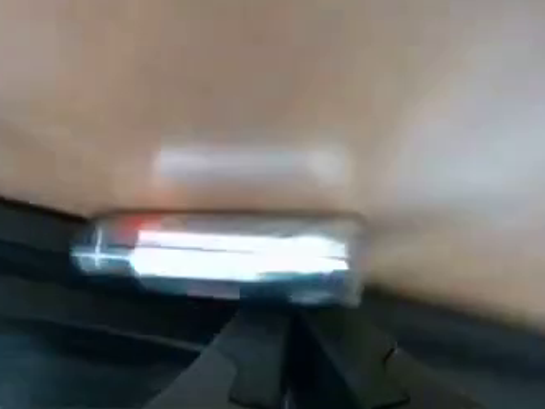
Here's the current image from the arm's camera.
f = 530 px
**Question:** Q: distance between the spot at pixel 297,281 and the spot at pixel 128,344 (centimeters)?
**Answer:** 3.5 centimeters

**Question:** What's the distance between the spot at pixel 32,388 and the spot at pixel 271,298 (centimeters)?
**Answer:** 5.0 centimeters

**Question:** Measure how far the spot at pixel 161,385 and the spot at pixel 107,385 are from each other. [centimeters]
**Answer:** 1.0 centimeters

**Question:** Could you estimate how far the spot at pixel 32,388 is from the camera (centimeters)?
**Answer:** 9.8 centimeters

